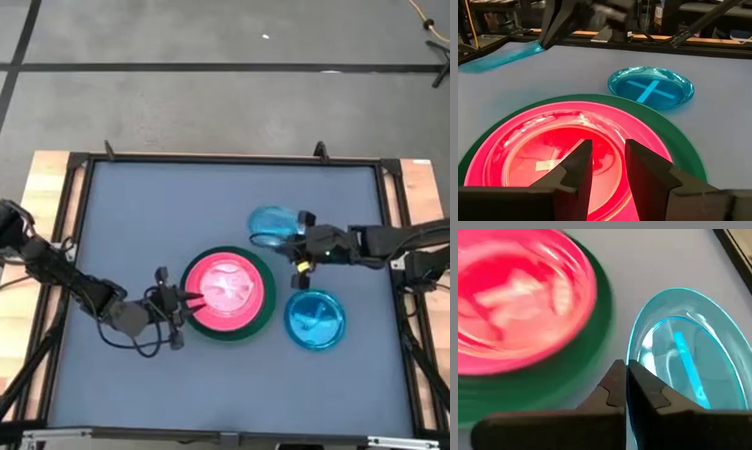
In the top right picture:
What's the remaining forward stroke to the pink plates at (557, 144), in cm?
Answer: Approx. 11.2 centimetres.
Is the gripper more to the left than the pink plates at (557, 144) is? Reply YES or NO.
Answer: NO.
